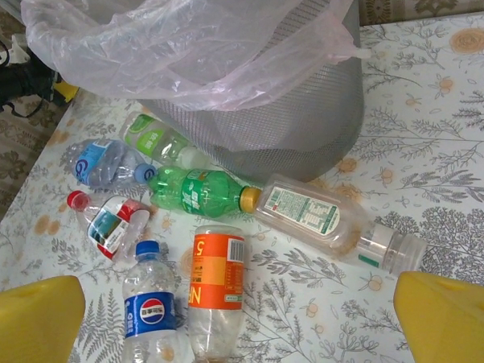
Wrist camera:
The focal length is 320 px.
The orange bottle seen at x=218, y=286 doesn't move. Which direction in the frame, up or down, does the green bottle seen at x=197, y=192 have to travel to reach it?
Down.

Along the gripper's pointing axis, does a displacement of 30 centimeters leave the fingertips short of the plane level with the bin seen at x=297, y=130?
No.

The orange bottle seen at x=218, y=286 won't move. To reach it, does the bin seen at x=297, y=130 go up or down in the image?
Down.

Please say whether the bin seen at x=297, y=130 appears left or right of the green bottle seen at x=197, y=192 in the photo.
Right.

